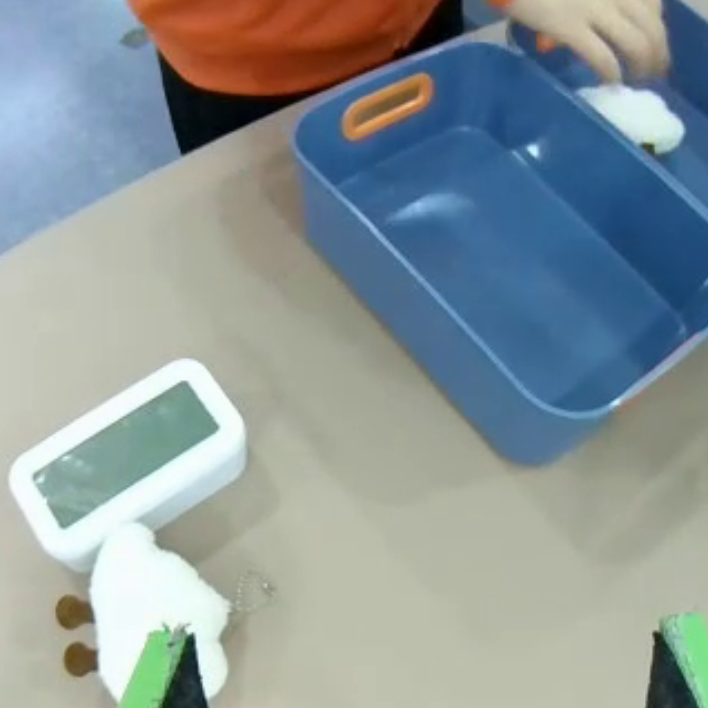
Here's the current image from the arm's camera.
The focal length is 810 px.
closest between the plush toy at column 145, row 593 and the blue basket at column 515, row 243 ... the plush toy
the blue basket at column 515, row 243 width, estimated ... 29.1cm
